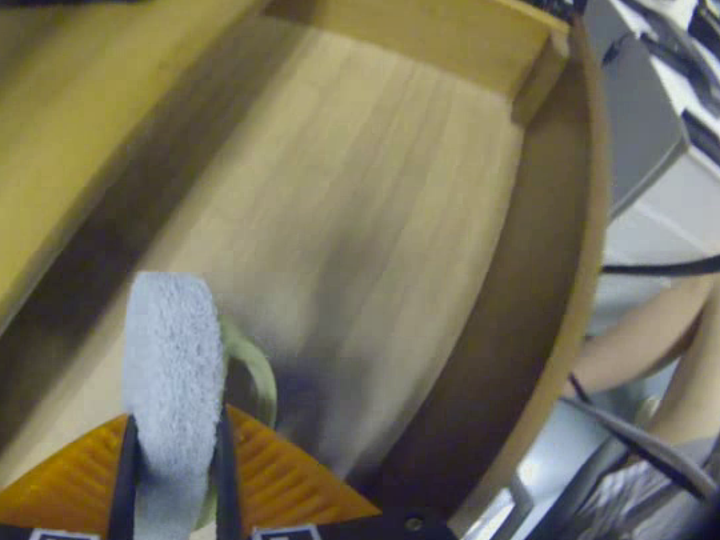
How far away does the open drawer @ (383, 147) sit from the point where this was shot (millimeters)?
302

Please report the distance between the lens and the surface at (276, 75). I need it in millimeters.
311

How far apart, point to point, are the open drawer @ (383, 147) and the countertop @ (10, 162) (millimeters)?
239

